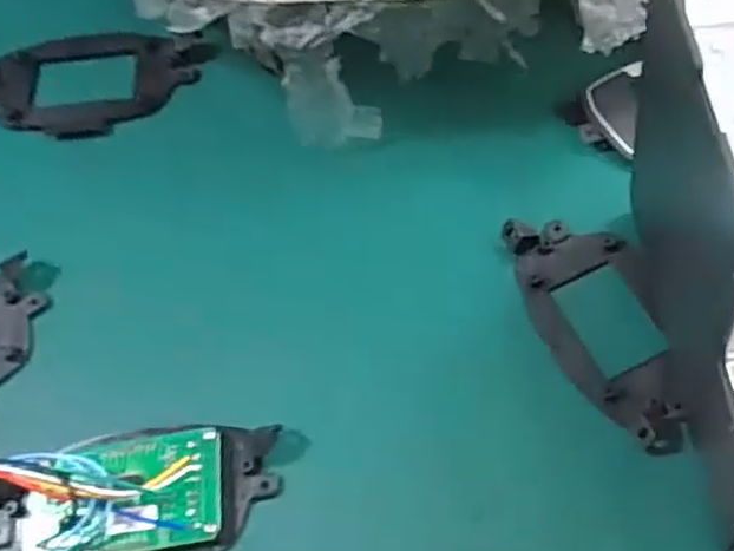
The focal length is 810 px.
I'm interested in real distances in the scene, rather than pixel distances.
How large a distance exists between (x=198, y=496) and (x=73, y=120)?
0.233 meters

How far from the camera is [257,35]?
1.371 ft

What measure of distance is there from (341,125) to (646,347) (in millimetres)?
196

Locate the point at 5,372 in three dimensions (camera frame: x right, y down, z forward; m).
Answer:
(-0.154, 0.047, 0.414)

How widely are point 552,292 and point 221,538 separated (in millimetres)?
178

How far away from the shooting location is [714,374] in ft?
1.067

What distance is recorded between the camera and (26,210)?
46.0 cm

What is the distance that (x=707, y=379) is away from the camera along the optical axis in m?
0.326

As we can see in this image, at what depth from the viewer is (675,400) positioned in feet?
1.077

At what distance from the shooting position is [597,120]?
0.415 metres

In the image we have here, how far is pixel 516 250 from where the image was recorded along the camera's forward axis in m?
0.386

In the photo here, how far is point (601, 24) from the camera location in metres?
0.368

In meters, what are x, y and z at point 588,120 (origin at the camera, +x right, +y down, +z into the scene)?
(0.115, -0.079, 0.417)

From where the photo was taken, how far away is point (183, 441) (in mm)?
370

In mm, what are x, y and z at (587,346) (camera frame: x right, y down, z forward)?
(100, 32, 357)
